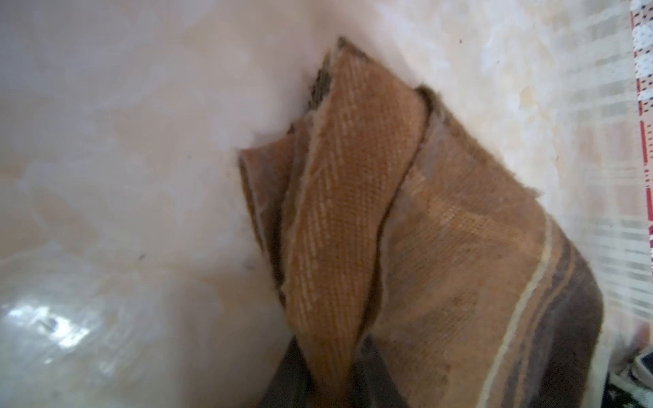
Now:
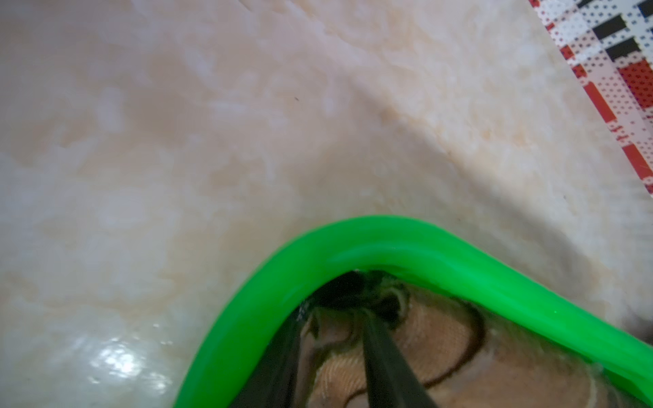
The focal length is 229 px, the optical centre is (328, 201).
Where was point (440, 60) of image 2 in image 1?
[568, 52]
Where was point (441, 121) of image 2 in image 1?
[557, 120]
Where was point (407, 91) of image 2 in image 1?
[542, 76]
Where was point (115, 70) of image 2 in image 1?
out of view
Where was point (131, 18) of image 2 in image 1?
out of view
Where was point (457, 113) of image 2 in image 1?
[567, 116]
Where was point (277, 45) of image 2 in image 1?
out of view
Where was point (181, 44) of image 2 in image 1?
out of view
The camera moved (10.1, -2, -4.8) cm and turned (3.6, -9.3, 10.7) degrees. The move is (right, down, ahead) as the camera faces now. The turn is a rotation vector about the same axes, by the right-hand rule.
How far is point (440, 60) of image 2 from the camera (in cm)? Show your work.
Same point in image 1: (568, 52)
Lens distortion: small, but non-square pixels can throw off triangulation
Depth ≈ 21.4 cm
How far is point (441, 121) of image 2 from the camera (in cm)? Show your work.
Same point in image 1: (557, 120)
Lens distortion: small
Corrected for the turn = (557, 120) rotated by (-3.6, 9.3, -10.7) degrees = (614, 70)
Disparity in x = 614 - 441 = 173 px
Pixels from centre = 614 - 328 = 286 px
Depth = (focal length · move right - pixels from centre · move ahead) / disparity = (229 · 10.1 - 286 · (-4.8)) / 173 = (2312.9 - (-1372.8)) / 173 = 3685.7 / 173 = 21.3 cm
